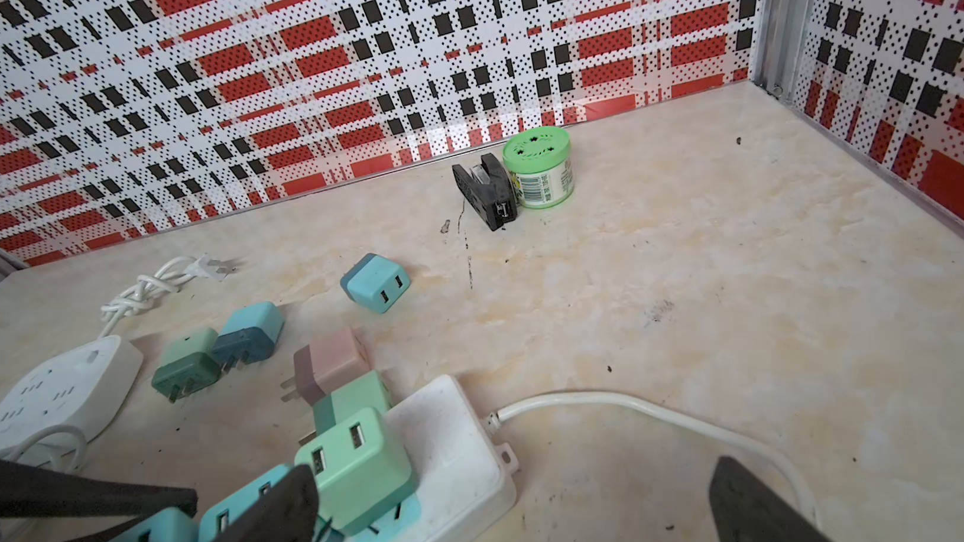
- Does reaching the pale blue socket block located at (377, 280) with the camera take a longer move than reaching the light green plug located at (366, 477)?
- yes
- Would a rightward sideways sweep of the gripper, in the camera's view, be the direction that could clip the pale blue socket block located at (377, 280)?
- no
- If this scene were split into depth-ordered layers for compositing, would the layer for the light green plug sit below the layer for the pale blue socket block located at (377, 280)?
- no
